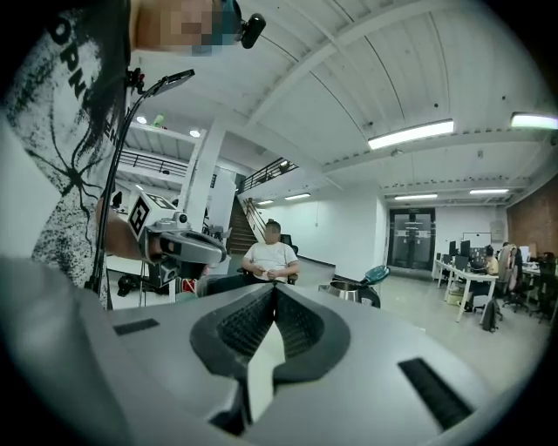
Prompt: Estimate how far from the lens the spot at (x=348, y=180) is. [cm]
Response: Approximately 353 centimetres.

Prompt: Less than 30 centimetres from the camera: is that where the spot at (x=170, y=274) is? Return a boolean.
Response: True

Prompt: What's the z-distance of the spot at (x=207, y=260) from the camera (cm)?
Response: It's roughly 17 centimetres from the lens.

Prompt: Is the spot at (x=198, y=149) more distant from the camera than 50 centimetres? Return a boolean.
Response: True

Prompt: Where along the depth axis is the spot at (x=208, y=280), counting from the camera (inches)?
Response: The spot at (x=208, y=280) sits about 62 inches away.

